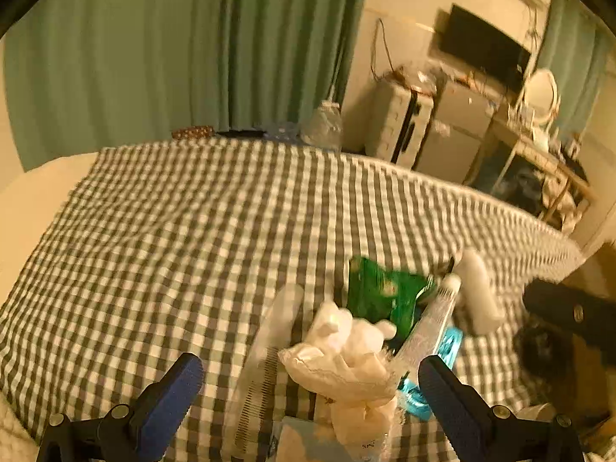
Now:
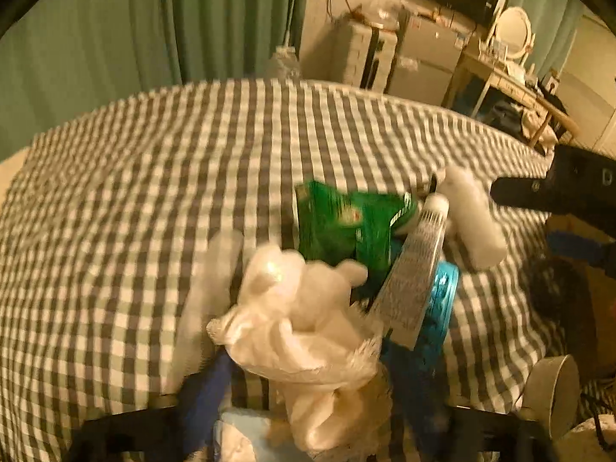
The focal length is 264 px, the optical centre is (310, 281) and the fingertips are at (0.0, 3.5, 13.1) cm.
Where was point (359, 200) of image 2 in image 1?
[396, 278]
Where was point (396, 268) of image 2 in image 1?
[416, 329]
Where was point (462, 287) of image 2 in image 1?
[464, 346]
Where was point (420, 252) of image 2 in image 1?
[435, 319]
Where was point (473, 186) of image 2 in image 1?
[482, 268]
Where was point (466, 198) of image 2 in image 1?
[475, 278]
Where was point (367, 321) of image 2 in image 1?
[392, 364]
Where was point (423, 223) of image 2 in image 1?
[439, 297]
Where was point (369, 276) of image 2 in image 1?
[397, 333]
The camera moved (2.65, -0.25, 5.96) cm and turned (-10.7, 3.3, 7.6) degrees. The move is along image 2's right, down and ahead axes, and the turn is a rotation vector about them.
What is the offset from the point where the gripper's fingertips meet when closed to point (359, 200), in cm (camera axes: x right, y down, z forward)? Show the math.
In image 1: (396, 278)
Lens distortion: too large to triangulate
Depth by eye ≈ 15.2 cm
Right of the camera ≈ 2.9 cm
Down from the camera ≈ -4.8 cm
From the fingertips = (right, down, depth) - fingertips = (2.9, -4.8, 15.2) - (0.0, 3.5, 13.1) = (2.9, -8.3, 2.1) cm
Would closing now pinch that exact spot? no
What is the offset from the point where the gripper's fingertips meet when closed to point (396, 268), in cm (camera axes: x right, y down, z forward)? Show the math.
In image 1: (416, 329)
Lens distortion: small
With the camera's turn undone = (416, 329) rotated by (10.7, -3.3, -7.6) degrees = (400, 266)
Shift in x = 400 - 396 = 4 px, too small to triangulate
Depth by eye ≈ 15.2 cm
Right of the camera ≈ 5.2 cm
Down from the camera ≈ -0.8 cm
From the fingertips = (right, down, depth) - fingertips = (5.2, -0.8, 15.2) - (0.0, 3.5, 13.1) = (5.2, -4.3, 2.1) cm
Would closing now pinch that exact spot? no
